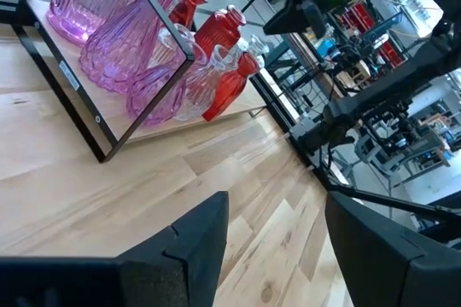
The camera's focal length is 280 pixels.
**What three-part shift, in the hand's frame, reaches the pink vase at x=119, y=48? Report lengths in inches.**
left by 6.3 inches, up by 2.5 inches, forward by 8.8 inches

**The red vase at x=230, y=88, left of the hand or right of it?**
left

**The red vase at x=230, y=88 — depth? Report lengths in inches.**
16.0 inches

**Up or down, and how much, to bring the fingers in line with the red vase at x=230, y=88 in the wrist camera picture? Report lengths in inches.**
up by 0.4 inches

